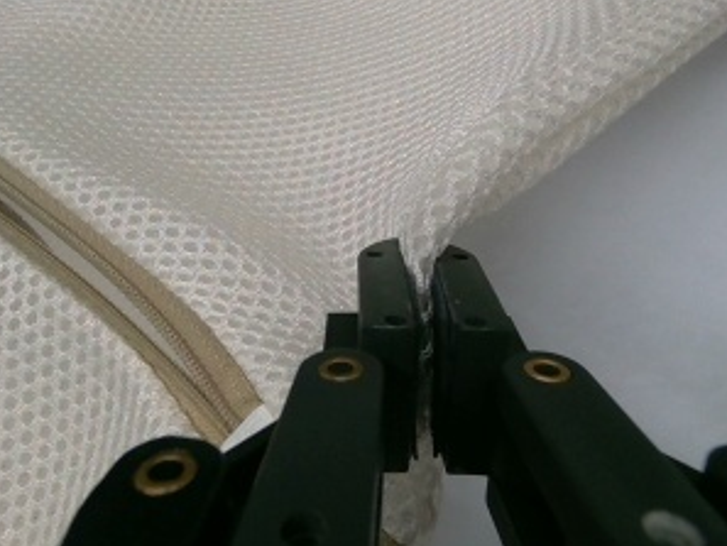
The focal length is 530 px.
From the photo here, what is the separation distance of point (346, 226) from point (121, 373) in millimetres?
67

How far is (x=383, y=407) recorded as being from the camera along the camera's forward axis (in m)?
0.07

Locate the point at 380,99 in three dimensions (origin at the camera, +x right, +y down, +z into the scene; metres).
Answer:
(0.006, -0.057, 0.174)

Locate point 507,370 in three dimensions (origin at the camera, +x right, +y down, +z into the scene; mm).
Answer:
(19, 13, 70)

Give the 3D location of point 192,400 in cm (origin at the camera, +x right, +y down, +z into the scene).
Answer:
(-3.5, 2.6, 10.9)

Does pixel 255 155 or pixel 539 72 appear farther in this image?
pixel 255 155

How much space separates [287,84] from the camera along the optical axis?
7.23 inches

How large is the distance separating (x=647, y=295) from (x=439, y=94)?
86mm

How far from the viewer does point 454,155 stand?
4.80 inches

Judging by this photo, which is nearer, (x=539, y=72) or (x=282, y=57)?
(x=539, y=72)

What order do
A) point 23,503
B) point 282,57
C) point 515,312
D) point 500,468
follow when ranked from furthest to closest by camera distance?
point 282,57 → point 515,312 → point 23,503 → point 500,468

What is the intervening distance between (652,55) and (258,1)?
15.1cm

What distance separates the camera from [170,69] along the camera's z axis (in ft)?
0.62

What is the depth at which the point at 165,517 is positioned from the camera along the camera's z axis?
51mm

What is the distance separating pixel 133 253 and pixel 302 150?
0.216 feet

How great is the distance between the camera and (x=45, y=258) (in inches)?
5.62

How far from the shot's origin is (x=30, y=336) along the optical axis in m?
0.13

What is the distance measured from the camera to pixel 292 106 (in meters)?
0.18

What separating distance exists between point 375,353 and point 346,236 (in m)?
0.07

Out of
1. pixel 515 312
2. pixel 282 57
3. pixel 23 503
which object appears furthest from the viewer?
pixel 282 57

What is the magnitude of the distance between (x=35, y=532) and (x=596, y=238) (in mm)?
156

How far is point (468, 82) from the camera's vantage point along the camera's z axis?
166 millimetres

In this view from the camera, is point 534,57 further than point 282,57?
No
